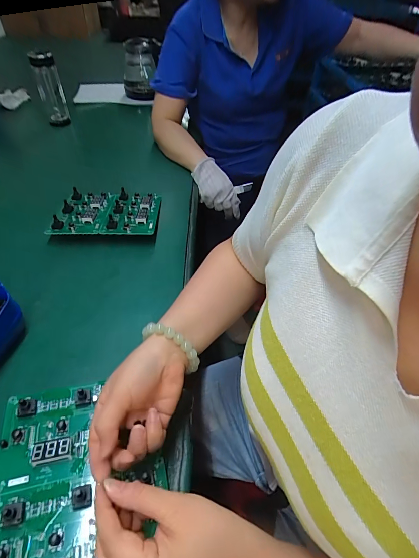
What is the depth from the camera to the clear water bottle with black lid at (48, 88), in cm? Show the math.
Edge pixels: (38, 50), (62, 126)
True size parallel to the image plane ≈ 24.2 cm
Size in pixels = √((62 − 38)² + (126 − 50)²) = 80 px
Focal length ≈ 310 px
Depth = focal length × true size / size in pixels = 310 × 24.2 / 80 = 93.8 cm
